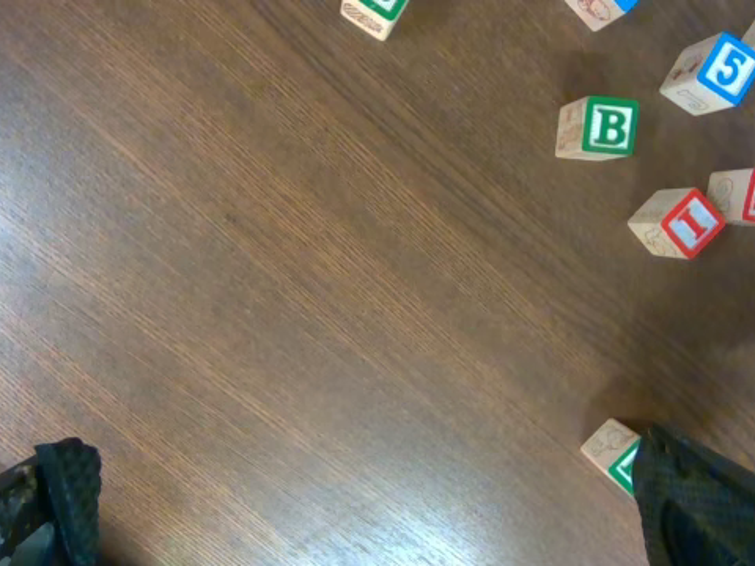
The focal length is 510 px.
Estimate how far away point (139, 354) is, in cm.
30.5
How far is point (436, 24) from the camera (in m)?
0.294
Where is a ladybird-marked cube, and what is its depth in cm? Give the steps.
Pixel: (716, 69)
Opposite edges: (680, 55), (744, 94)
Span in pixels = √((744 − 680)² + (94 − 55)²) = 75 px
Real span ≈ 4.2 cm
Depth = focal length × real span / span in pixels = 510 × 4.2 / 75 = 28.6 cm
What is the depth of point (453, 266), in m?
0.313
